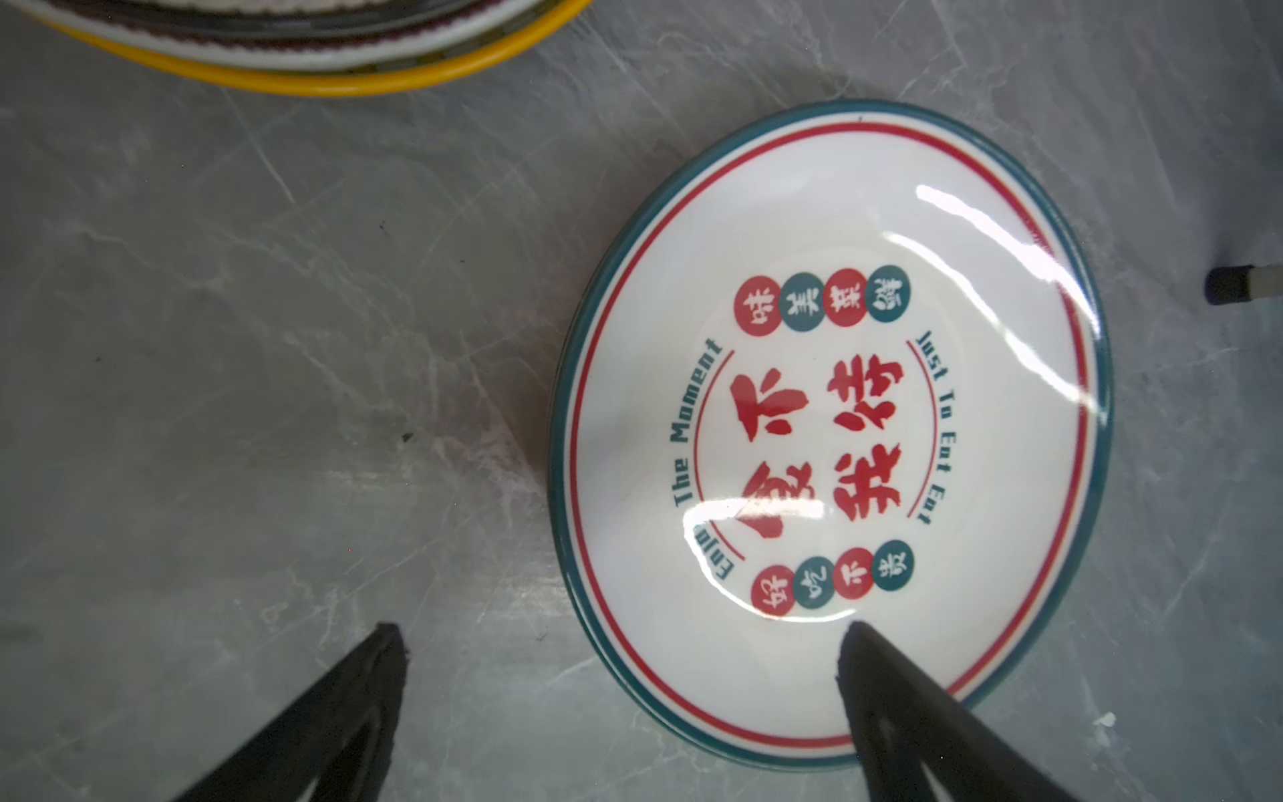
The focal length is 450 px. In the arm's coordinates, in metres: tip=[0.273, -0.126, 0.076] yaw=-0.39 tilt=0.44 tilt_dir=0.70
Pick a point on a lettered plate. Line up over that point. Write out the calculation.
Lettered plate: pixel (832, 430)
Where the gripper would land: (602, 572)
Offset right in the picture ≈ 0.084 m
Offset up in the picture ≈ 0.033 m
Picture right, in the arm's axes = (cos(yaw), sin(yaw)) = (cos(-0.39), sin(-0.39)) = (0.925, -0.380)
Picture up, in the arm's axes = (-sin(yaw), cos(yaw)) = (0.380, 0.925)
Move = offset right × picture right + offset up × picture up = 0.084 × (0.925, -0.380) + 0.033 × (0.380, 0.925) = (0.090, -0.001) m
Target = tip + move = (0.273, -0.126) + (0.090, -0.001) = (0.363, -0.127) m
Distance to move = √(0.090² + (-0.001)²) = 0.090 m
Lined up before the move (within 0.02 m)? 0.090 ≥ 0.02, so no
